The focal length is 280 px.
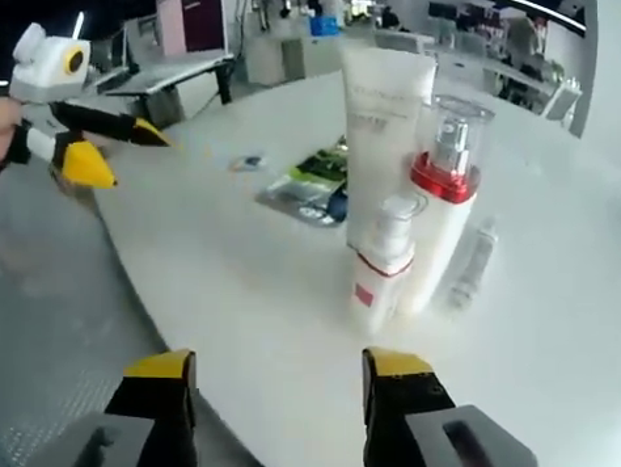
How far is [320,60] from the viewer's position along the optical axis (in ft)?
8.503

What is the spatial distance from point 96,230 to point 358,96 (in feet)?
1.277

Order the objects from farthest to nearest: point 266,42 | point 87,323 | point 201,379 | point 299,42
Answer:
point 266,42 > point 299,42 > point 87,323 > point 201,379

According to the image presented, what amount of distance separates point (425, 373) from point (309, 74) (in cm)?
330.7

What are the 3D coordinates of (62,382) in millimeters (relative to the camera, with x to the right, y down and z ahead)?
(-235, 149, 157)

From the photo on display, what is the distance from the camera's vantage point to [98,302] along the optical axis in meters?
0.231

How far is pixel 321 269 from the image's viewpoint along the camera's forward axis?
260mm

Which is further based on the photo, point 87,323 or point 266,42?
point 266,42

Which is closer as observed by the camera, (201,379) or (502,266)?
(201,379)

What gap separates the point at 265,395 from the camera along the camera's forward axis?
6.88 inches

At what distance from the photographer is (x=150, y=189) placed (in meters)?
0.383

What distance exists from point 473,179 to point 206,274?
9.51 inches

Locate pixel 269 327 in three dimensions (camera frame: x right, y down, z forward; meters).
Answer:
(-0.033, 0.077, 0.217)

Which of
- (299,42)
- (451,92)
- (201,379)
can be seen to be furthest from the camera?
(299,42)

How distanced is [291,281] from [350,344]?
8.1 cm

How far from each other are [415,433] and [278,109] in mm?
657

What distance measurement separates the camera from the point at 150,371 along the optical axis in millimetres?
78

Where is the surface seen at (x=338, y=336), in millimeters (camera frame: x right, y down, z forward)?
(24, 81, 210)

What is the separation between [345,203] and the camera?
32.4cm

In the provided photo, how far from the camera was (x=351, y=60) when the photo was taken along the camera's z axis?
0.144m

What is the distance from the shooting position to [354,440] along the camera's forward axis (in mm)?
149

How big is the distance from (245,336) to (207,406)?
0.217 ft

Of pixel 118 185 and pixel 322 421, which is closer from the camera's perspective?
pixel 322 421
